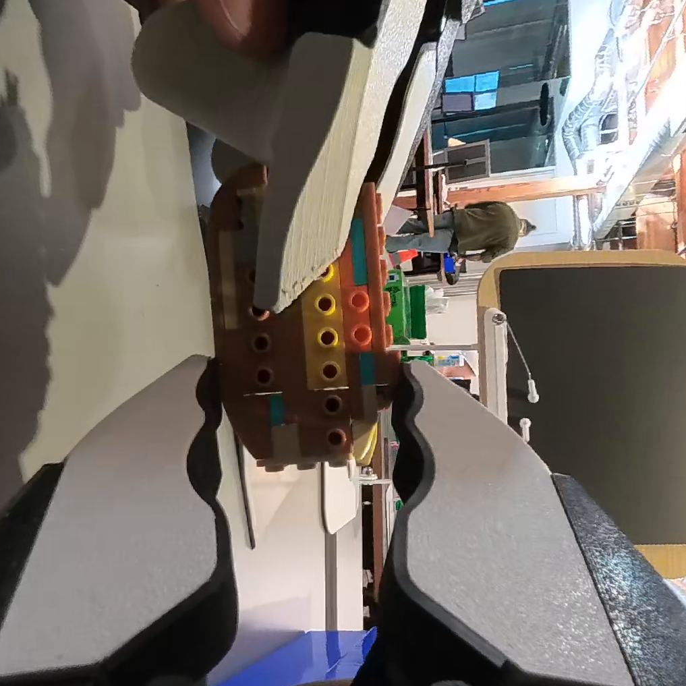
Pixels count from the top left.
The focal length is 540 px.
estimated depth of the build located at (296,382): 5 inches
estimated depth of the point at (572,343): 23 inches
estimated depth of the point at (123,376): 8 inches
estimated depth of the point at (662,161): 205 inches
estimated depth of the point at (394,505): 72 inches
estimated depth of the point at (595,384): 23 inches
